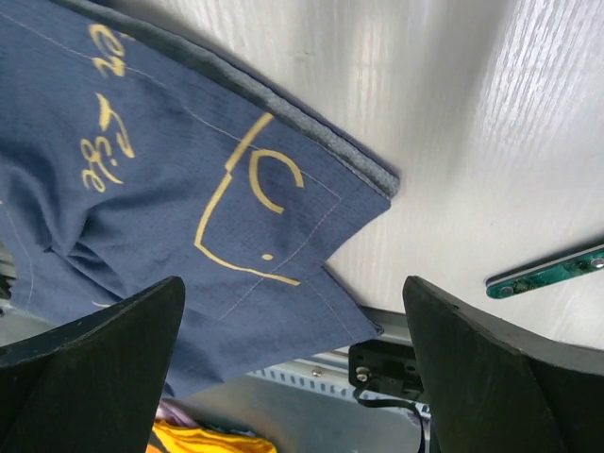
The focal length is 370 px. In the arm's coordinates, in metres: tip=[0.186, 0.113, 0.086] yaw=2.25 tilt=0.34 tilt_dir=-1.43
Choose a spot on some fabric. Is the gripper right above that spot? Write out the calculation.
Fabric: at (154, 164)
Where the gripper would land: (331, 188)
Offset right in the image ≈ -0.102 m
Offset up in the image ≈ 0.003 m
Image right, in the arm's axes = (cos(yaw), sin(yaw)) = (cos(2.25), sin(2.25)) = (-0.628, 0.778)
Image up, in the arm's axes = (-sin(yaw), cos(yaw)) = (-0.778, -0.628)
Move = offset right × image right + offset up × image up = -0.102 × (-0.628, 0.778) + 0.003 × (-0.778, -0.628) = (0.062, -0.081) m
Goal = tip + move = (0.186, 0.113) + (0.062, -0.081) = (0.248, 0.032) m
Distance to move = √(0.062² + (-0.081)²) = 0.102 m
Lined up (within 0.02 m)? 0.102 ≥ 0.02, so no
